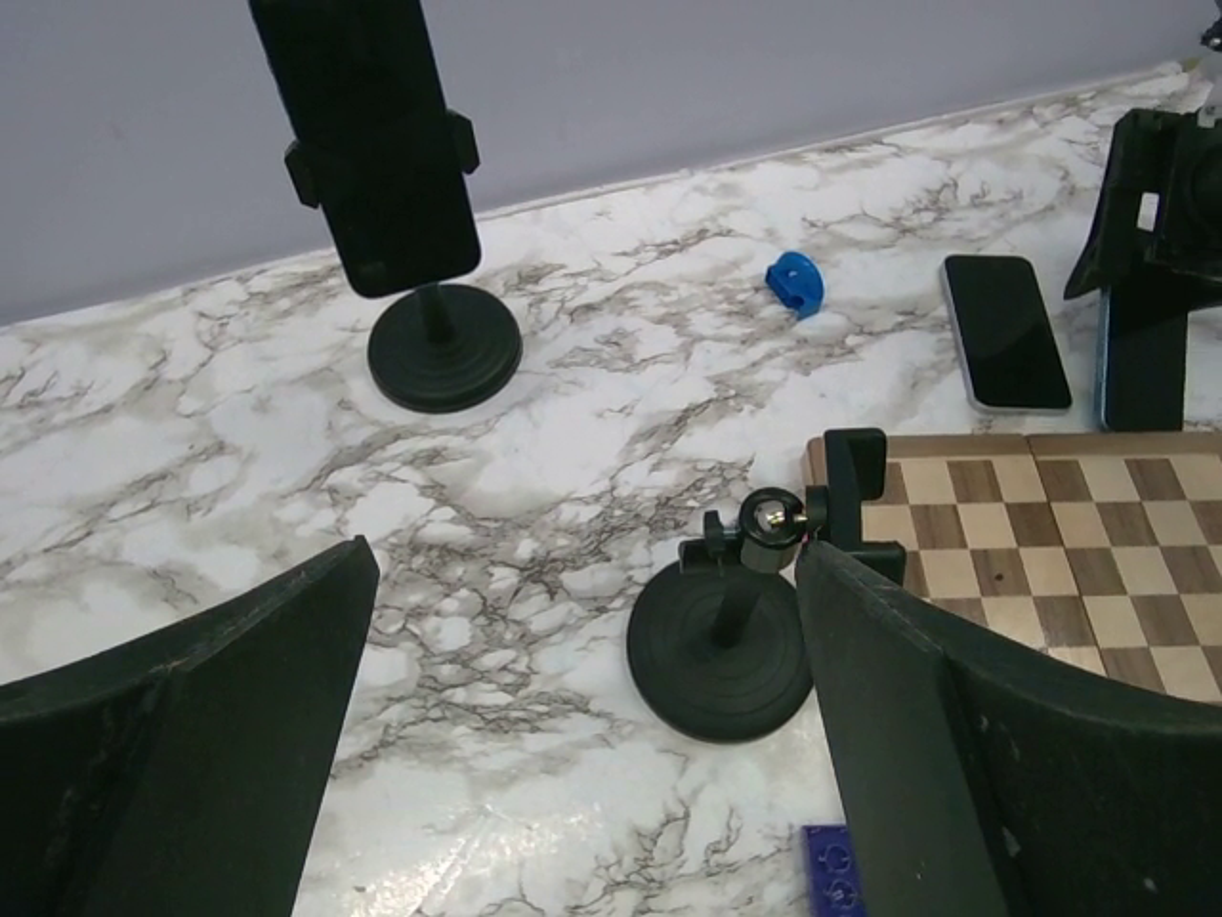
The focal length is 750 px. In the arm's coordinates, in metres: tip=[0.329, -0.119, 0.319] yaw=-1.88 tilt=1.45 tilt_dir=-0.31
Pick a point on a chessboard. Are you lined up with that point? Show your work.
Chessboard: at (1075, 545)
Going straight down, the gripper lands at: (604, 804)
Error right in the picture ~ 0.284 m
Error up in the picture ~ 0.138 m
Picture right, in the arm's axes = (cos(yaw), sin(yaw)) = (cos(-1.88), sin(-1.88)) = (-0.304, -0.953)
Picture up, in the arm's axes = (-sin(yaw), cos(yaw)) = (0.953, -0.304)
Move = error right * picture right + error up * picture up = 0.284 * (-0.304, -0.953) + 0.138 * (0.953, -0.304) = (0.045, -0.313) m
New position = tip + move = (0.329, -0.119) + (0.045, -0.313) = (0.374, -0.432) m
Length of the move = sqrt(0.045**2 + (-0.313)**2) = 0.316 m
Lined up (within 0.02 m)? 0.316 >= 0.02, so no
